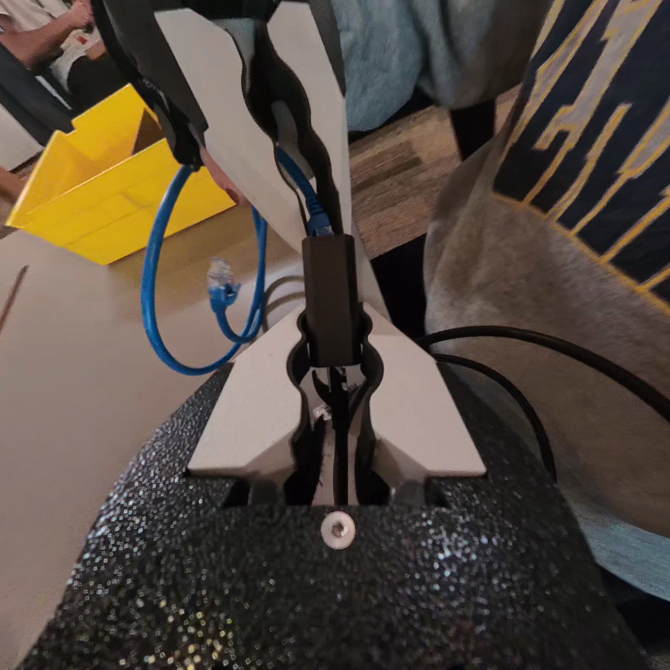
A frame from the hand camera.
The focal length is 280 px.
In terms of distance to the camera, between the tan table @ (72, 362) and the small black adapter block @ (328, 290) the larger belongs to the tan table.
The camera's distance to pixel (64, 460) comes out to 0.30 meters.
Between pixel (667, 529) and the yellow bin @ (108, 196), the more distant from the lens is the yellow bin @ (108, 196).
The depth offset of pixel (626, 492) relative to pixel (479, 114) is -0.18 meters.
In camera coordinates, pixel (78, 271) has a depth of 0.45 meters.
